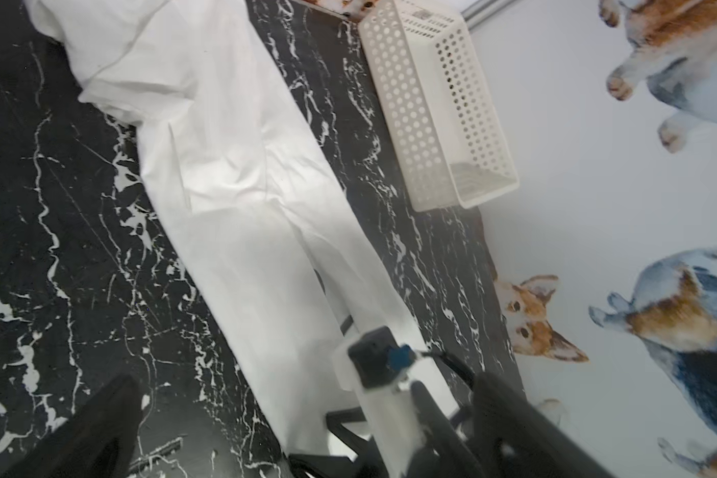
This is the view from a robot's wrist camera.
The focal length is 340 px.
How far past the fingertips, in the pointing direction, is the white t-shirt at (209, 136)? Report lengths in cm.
~26.5cm
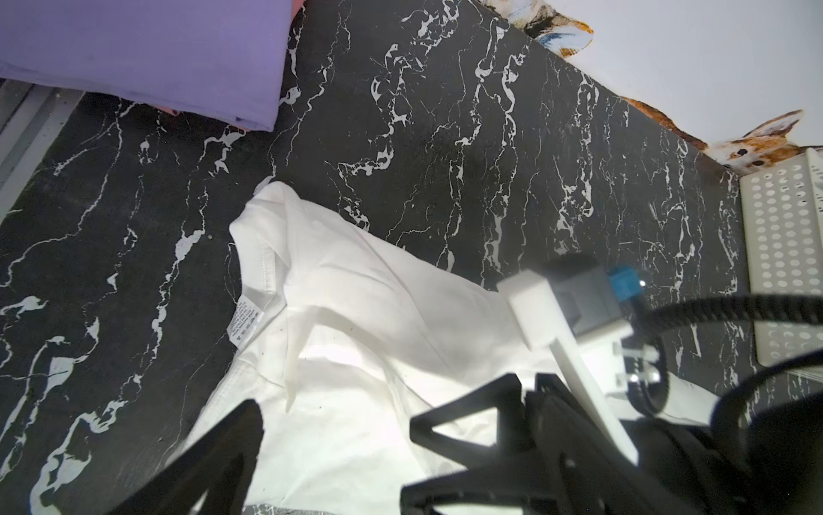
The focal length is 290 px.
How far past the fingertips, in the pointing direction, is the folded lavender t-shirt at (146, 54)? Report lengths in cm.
~18.9cm
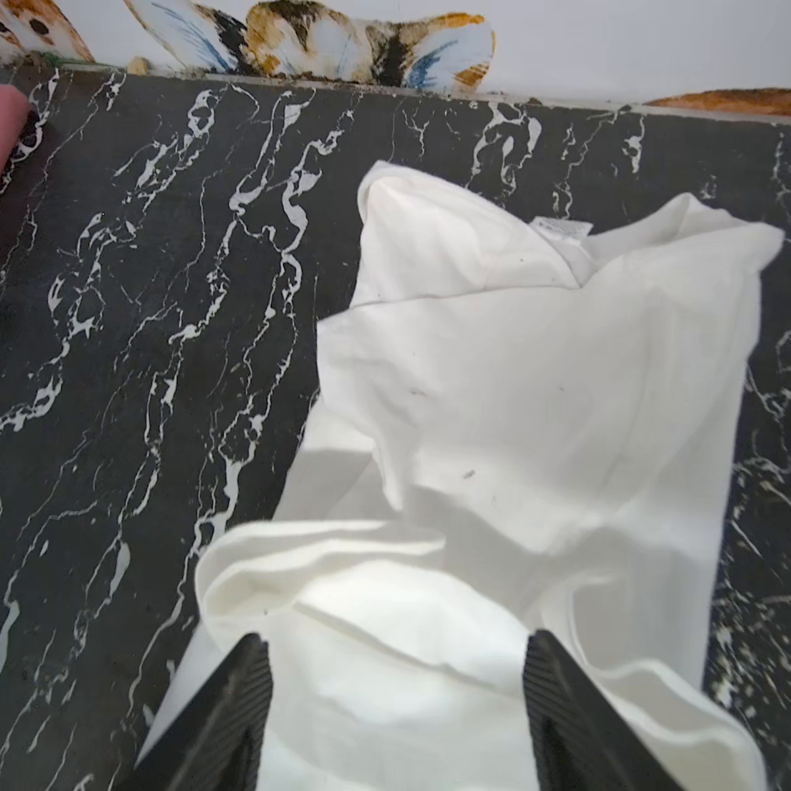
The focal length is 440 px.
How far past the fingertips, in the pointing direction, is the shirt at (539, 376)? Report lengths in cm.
~15.9cm
